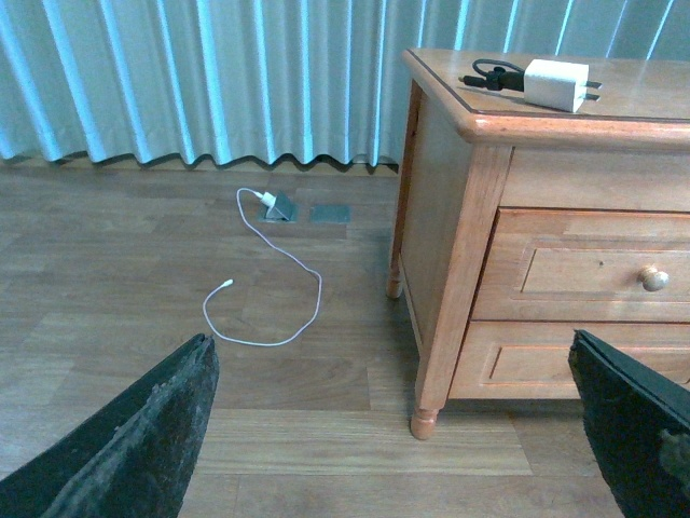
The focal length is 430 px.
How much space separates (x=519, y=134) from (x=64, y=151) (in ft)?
5.532

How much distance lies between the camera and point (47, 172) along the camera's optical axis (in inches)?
60.65

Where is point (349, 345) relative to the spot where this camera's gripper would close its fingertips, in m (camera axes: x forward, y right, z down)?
(0.755, 0.001, 0.139)

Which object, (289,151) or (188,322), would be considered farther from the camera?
(289,151)

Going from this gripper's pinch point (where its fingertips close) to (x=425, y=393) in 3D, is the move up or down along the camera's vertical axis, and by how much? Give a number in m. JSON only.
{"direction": "down", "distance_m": 0.159}

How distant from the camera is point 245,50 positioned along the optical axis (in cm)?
137.8

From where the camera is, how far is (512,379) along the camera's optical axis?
586 millimetres

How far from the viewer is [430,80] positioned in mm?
503

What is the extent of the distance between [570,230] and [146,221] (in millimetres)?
1162

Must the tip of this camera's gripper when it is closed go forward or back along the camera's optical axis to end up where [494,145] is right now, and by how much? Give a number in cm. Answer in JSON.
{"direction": "forward", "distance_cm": 28.8}

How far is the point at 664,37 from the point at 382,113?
2.837 feet

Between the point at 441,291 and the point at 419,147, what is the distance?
274 mm

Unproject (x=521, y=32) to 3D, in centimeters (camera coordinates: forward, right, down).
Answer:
(131.7, 54.6, -71.7)

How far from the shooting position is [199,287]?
3.283 feet

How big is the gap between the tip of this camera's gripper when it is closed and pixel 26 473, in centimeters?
6.8

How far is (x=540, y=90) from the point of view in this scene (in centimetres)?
38.2

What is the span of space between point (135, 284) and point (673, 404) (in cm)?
108.3

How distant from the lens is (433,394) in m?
0.607

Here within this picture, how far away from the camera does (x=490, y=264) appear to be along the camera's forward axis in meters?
0.471

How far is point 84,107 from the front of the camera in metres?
1.427

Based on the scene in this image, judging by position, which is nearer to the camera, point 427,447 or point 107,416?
point 107,416

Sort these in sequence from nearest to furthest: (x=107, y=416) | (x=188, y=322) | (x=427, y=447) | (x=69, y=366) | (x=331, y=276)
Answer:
(x=107, y=416) → (x=427, y=447) → (x=69, y=366) → (x=188, y=322) → (x=331, y=276)

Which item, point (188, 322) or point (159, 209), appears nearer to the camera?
point (188, 322)

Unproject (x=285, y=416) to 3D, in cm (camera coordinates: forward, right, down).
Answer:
(71.4, -9.9, 25.1)

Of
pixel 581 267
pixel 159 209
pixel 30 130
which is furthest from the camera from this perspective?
pixel 30 130

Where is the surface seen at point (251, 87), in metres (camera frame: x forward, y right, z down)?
(1.451, -0.315, -0.600)

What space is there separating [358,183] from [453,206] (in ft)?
3.643
